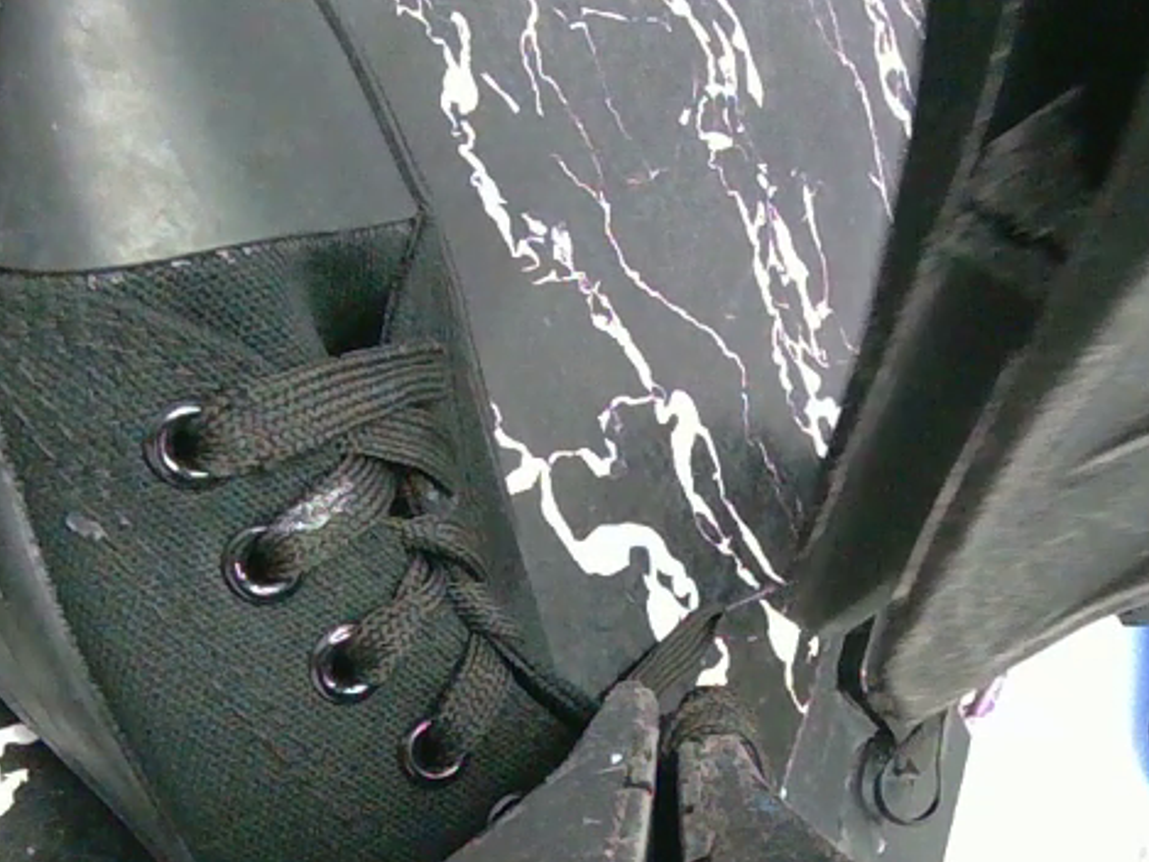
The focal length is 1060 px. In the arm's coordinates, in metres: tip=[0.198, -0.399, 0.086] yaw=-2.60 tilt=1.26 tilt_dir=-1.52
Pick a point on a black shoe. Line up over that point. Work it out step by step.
Black shoe: at (148, 358)
Spot straight below the gripper: (664, 716)
Offset right in the picture: about -0.064 m
Offset up in the picture: about 0.039 m
Picture right, in the arm's axes = (cos(yaw), sin(yaw)) = (cos(-2.60), sin(-2.60)) = (-0.857, -0.516)
Picture up, in the arm's axes = (-sin(yaw), cos(yaw)) = (0.516, -0.857)
Move = offset right * picture right + offset up * picture up = -0.064 * (-0.857, -0.516) + 0.039 * (0.516, -0.857) = (0.075, 0.000) m
New position = tip + move = (0.198, -0.399) + (0.075, 0.000) = (0.273, -0.399) m
Distance to move = sqrt(0.075^2 + 0.000^2) = 0.075 m
Lined up already (within 0.02 m)? 0.075 >= 0.02, so no
